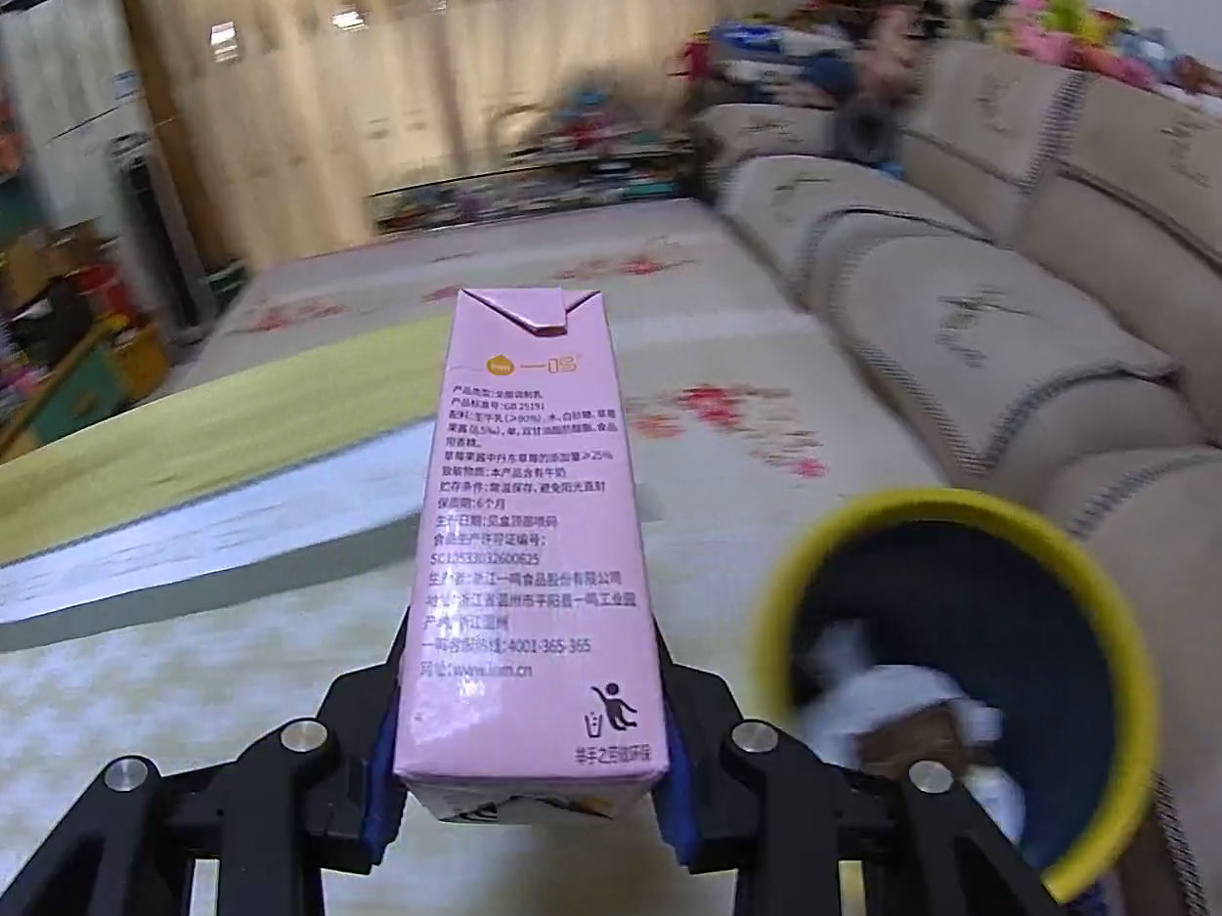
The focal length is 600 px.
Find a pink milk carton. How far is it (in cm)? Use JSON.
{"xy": [529, 663], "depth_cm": 8.3}
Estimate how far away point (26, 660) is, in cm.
22.1
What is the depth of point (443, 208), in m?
2.350
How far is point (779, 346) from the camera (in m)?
1.317
